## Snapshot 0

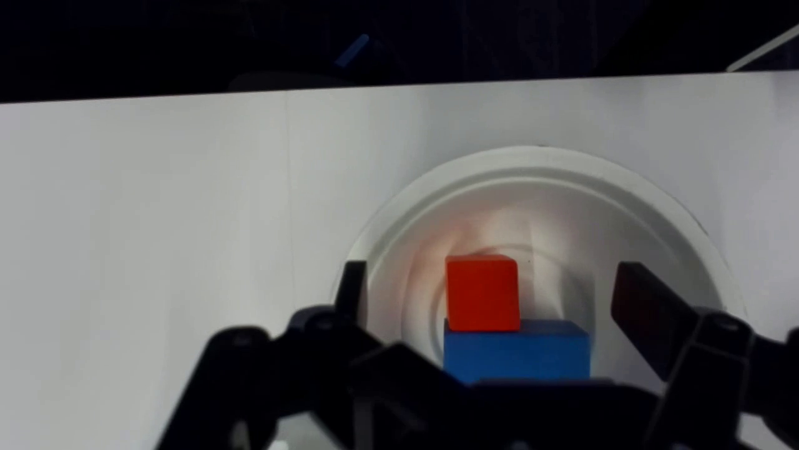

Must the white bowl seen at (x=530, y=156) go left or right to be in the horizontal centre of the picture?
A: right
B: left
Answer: B
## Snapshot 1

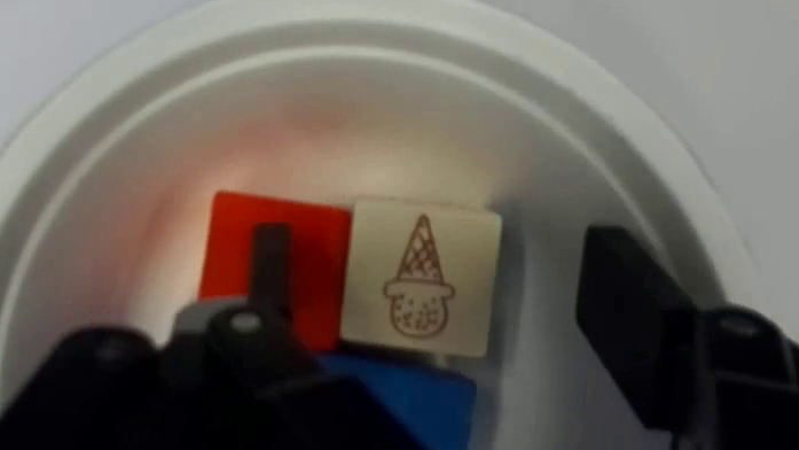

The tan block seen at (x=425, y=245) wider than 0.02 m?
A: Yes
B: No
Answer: A
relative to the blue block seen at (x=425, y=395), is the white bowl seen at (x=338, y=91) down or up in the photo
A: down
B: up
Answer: B
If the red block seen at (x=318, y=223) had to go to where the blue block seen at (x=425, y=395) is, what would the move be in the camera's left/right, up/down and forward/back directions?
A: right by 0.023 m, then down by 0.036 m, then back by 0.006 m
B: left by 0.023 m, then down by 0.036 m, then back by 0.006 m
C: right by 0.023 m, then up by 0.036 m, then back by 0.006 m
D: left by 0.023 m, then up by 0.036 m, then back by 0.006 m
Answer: A
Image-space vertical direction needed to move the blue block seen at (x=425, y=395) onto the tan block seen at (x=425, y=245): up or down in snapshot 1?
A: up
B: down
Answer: A
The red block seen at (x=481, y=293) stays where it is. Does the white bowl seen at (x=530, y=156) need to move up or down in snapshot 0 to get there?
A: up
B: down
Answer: B
